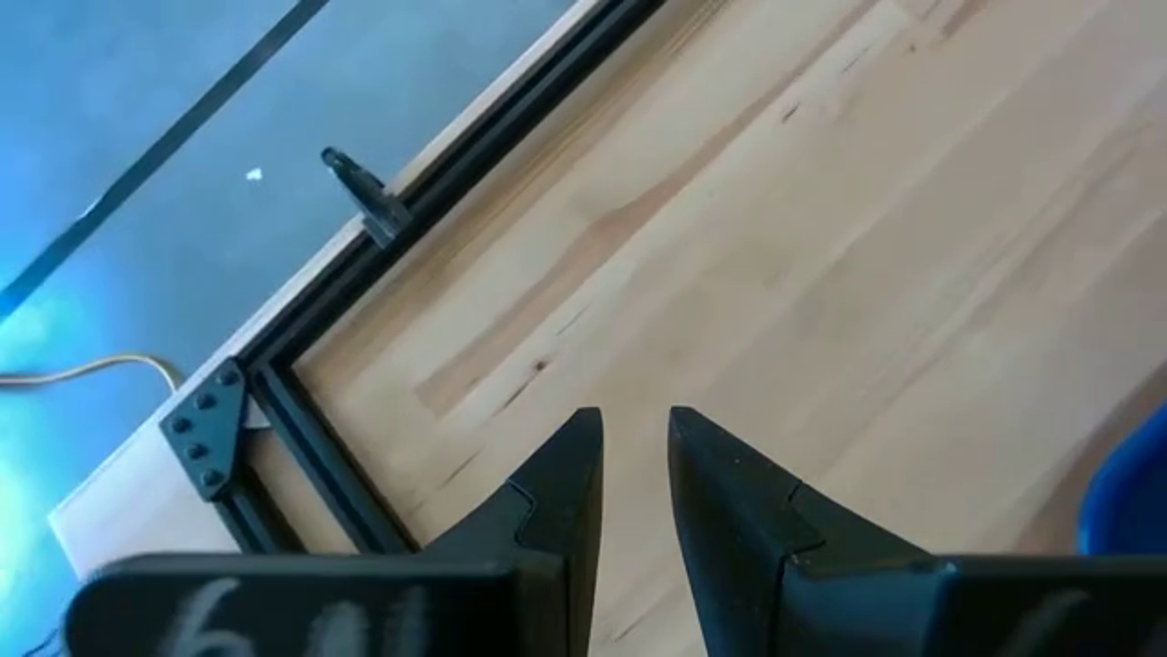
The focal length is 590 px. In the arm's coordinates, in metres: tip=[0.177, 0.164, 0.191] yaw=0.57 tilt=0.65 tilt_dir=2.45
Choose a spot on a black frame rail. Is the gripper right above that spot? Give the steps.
Black frame rail: at (205, 427)
Where the gripper would land: (700, 471)
Error right in the picture ≈ -0.282 m
Error up in the picture ≈ 0.027 m
Picture right, in the arm's axes = (cos(yaw), sin(yaw)) = (cos(0.57), sin(0.57)) = (0.842, 0.540)
Picture up, in the arm's axes = (-sin(yaw), cos(yaw)) = (-0.540, 0.842)
Move = error right · picture right + error up · picture up = -0.282 · (0.842, 0.540) + 0.027 · (-0.540, 0.842) = (-0.252, -0.130) m
Target = tip + move = (0.177, 0.164) + (-0.252, -0.130) = (-0.075, 0.034) m
Length of the move = √((-0.252)² + (-0.130)²) = 0.284 m
Lined up (within 0.02 m)? 0.284 ≥ 0.02, so no
